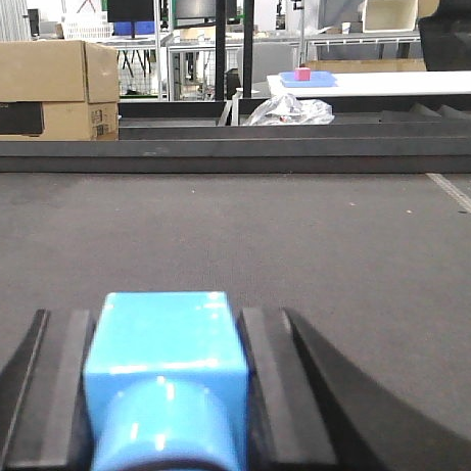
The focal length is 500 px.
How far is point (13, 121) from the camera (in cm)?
114.4
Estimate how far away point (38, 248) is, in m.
0.81
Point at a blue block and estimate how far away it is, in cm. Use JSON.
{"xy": [167, 366], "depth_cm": 8.9}
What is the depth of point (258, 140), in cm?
104.6
